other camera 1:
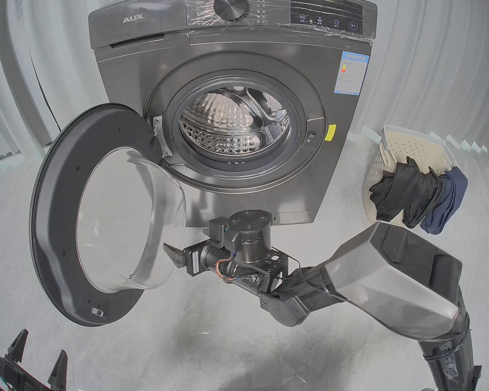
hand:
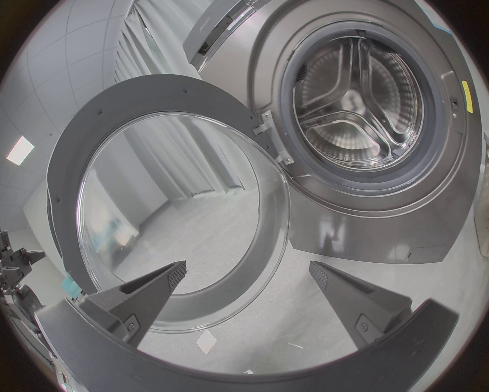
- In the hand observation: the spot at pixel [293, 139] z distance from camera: 26 centimetres
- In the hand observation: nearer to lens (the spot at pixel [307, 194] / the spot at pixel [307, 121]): the spot at pixel [307, 194]
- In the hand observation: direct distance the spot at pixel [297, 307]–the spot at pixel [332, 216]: 32 centimetres
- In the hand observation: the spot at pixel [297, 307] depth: 34 centimetres
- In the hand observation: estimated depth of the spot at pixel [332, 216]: 31 centimetres
